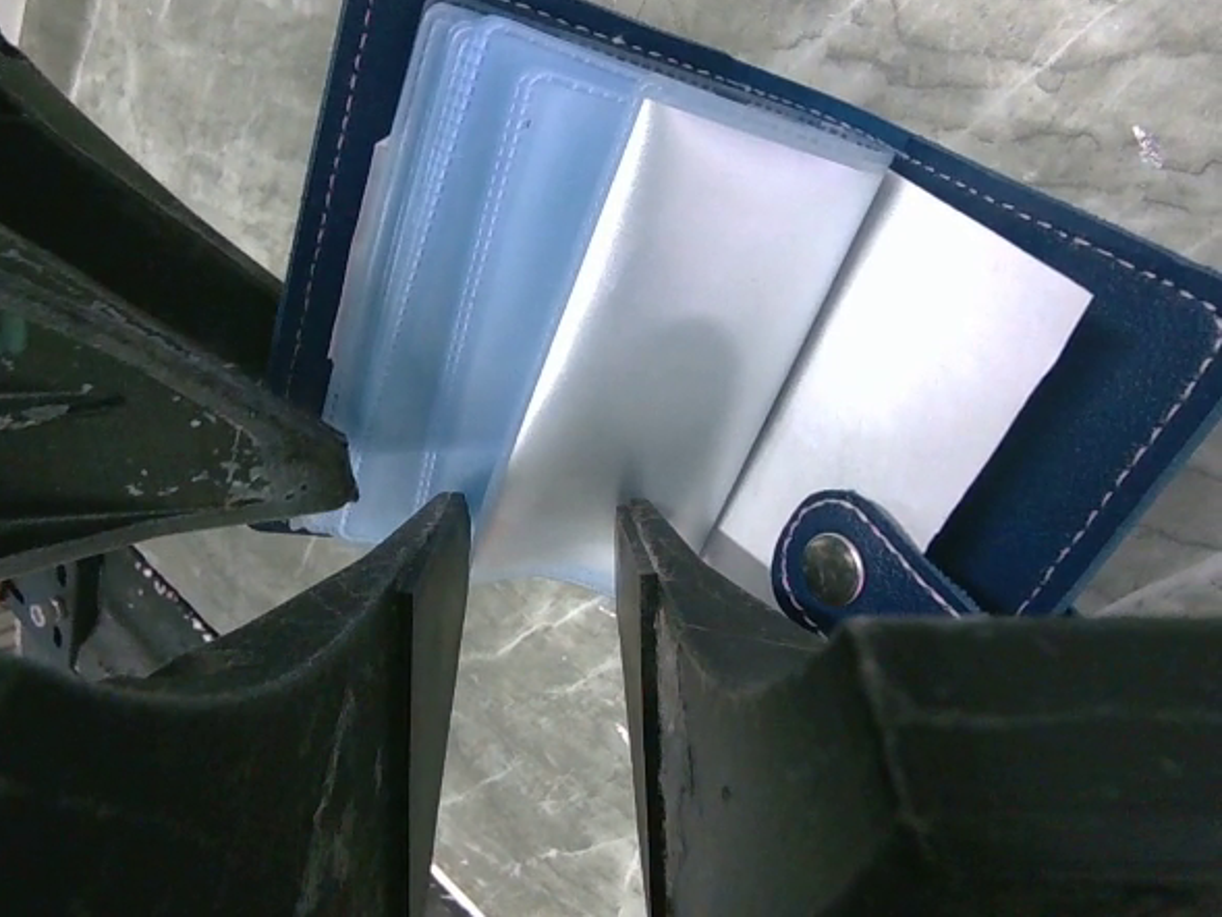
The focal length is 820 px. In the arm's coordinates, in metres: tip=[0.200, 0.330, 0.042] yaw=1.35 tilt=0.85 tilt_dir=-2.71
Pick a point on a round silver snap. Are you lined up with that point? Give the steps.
Round silver snap: pixel (832, 563)
Where the gripper would land, going straight down: (556, 505)
Offset right in the image ≈ 0.052 m
Offset up in the image ≈ 0.005 m (measured in the arm's xy plane; from this camera angle, the point appears below the landing spot)
Image right, in the arm's axes = (cos(yaw), sin(yaw)) = (cos(1.35), sin(1.35)) = (0.219, 0.976)
Image up, in the arm's axes = (-sin(yaw), cos(yaw)) = (-0.976, 0.219)
Move = offset right · image right + offset up · image up = 0.052 · (0.219, 0.976) + 0.005 · (-0.976, 0.219) = (0.007, 0.052) m
New position = tip + move = (0.200, 0.330) + (0.007, 0.052) = (0.207, 0.382) m
Length of the move = √(0.007² + 0.052²) = 0.052 m
Lined up (within 0.02 m)? 0.052 ≥ 0.02, so no
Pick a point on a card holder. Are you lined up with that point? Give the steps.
Card holder: pixel (1131, 397)
Where the gripper would land, going straight down: (556, 505)
Offset right in the image ≈ 0.083 m
Offset up in the image ≈ 0.030 m
Image right, in the arm's axes = (cos(yaw), sin(yaw)) = (cos(1.35), sin(1.35)) = (0.219, 0.976)
Image up, in the arm's axes = (-sin(yaw), cos(yaw)) = (-0.976, 0.219)
Move = offset right · image right + offset up · image up = 0.083 · (0.219, 0.976) + 0.030 · (-0.976, 0.219) = (-0.011, 0.088) m
New position = tip + move = (0.200, 0.330) + (-0.011, 0.088) = (0.189, 0.418) m
Length of the move = √((-0.011)² + 0.088²) = 0.089 m
Lined up (within 0.02 m)? 0.089 ≥ 0.02, so no
